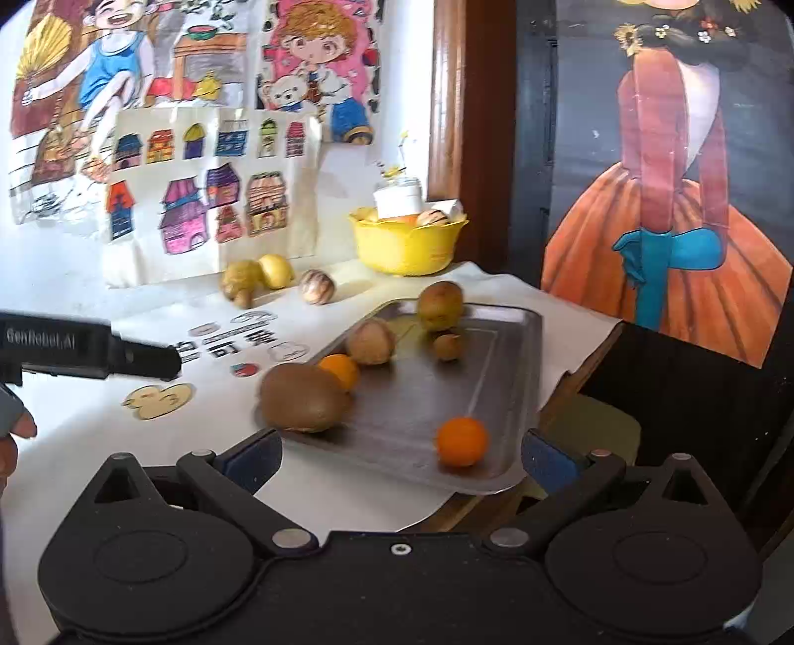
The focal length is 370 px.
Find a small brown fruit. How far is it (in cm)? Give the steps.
Pixel: (370, 341)
Endpoints: (346, 348), (394, 336)
Apparent span = √((394 - 346)² + (348 - 336)²) = 49 px
Actual span ≈ 4.6 cm
Distance from the camera = focal length × actual span / apparent span = 370 × 4.6 / 49 = 34.7 cm
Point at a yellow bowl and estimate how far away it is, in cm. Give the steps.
Pixel: (390, 247)
Endpoints: (356, 244), (454, 248)
Apparent span = √((454 - 356)² + (248 - 244)²) = 98 px
Actual span ≈ 16.2 cm
Distance from the camera = focal length × actual span / apparent span = 370 × 16.2 / 98 = 61.2 cm
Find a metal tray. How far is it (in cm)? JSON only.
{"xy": [406, 397], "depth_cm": 30.5}
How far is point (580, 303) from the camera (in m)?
0.78
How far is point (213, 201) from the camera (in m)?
0.47
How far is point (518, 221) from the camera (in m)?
0.81
